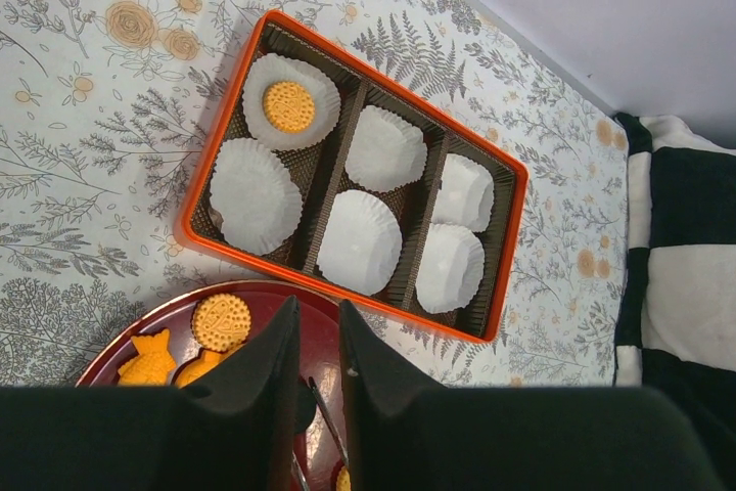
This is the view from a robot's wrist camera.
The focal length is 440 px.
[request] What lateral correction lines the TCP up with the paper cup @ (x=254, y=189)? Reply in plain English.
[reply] Centering the tool tip on the paper cup @ (x=254, y=189) calls for a sideways translation of 2.4 inches to the left.
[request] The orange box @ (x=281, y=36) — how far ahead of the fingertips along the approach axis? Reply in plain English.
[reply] Along the gripper's pointing direction, the orange box @ (x=281, y=36) lies ahead of the fingertips by 11.9 inches.
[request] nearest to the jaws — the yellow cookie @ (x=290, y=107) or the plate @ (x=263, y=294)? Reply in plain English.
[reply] Relative to the fingertips, the closer of the yellow cookie @ (x=290, y=107) and the plate @ (x=263, y=294) is the plate.
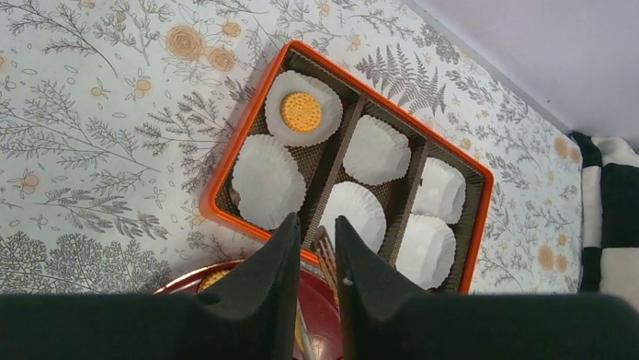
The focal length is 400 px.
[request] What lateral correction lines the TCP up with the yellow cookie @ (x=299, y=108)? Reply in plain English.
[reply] Centering the tool tip on the yellow cookie @ (x=299, y=108) calls for a sideways translation of 1.1 inches to the left.
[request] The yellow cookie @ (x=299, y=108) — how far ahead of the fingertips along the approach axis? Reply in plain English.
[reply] Along the gripper's pointing direction, the yellow cookie @ (x=299, y=108) lies ahead of the fingertips by 10.4 inches.
